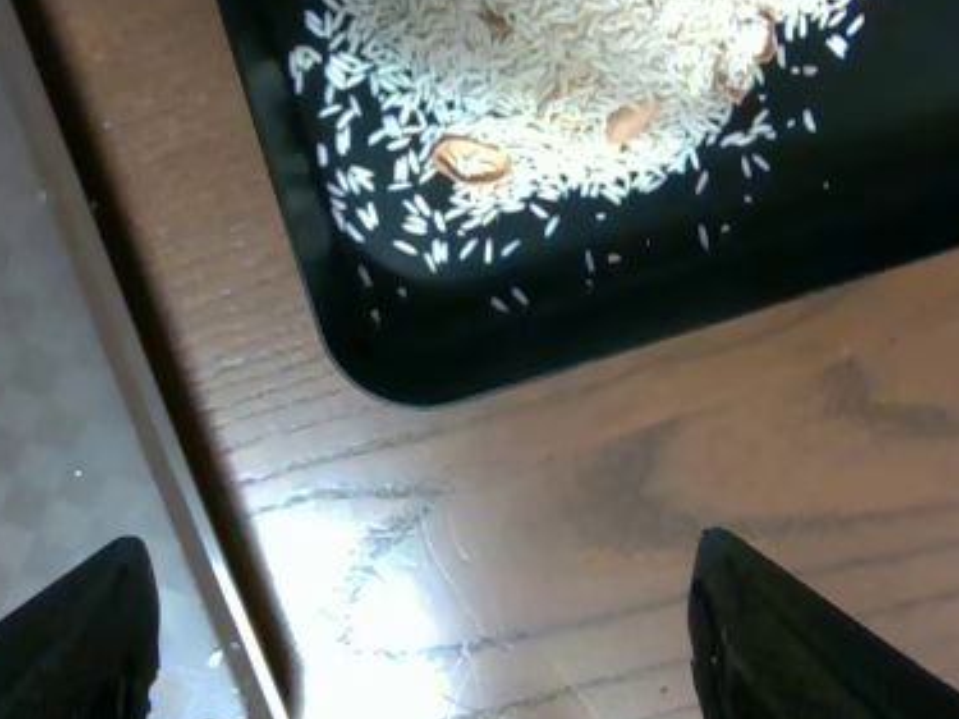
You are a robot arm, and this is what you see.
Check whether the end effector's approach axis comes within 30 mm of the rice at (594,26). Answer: no
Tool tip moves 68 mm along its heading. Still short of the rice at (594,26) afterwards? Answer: yes
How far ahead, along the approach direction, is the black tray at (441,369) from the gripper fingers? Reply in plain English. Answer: 127 mm or so.
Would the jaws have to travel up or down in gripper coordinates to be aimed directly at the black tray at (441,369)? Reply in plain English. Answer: It's down in the gripper's frame.
